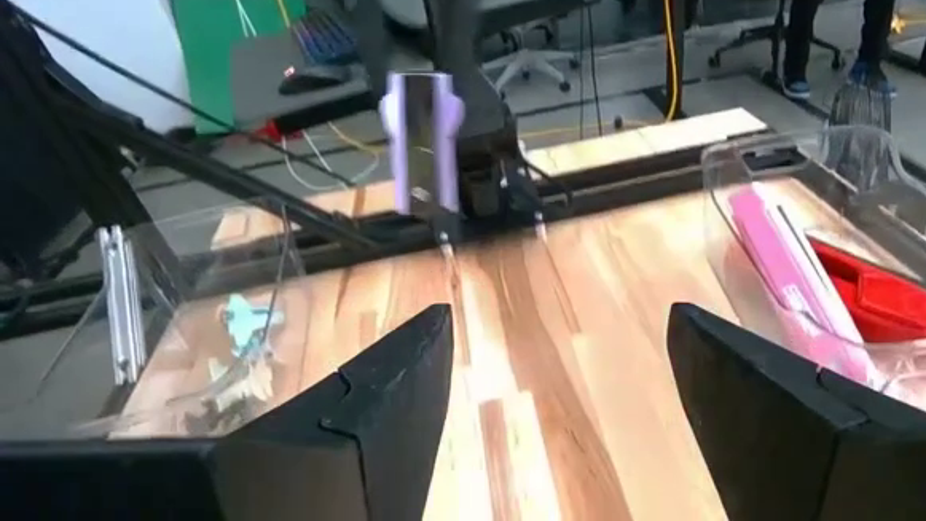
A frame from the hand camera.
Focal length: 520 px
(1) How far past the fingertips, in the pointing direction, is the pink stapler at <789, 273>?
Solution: About 9.3 in along the axis.
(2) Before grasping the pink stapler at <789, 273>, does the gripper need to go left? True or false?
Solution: false
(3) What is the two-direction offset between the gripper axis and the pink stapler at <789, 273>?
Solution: Move the gripper 7.1 in to the right and 3.9 in down.
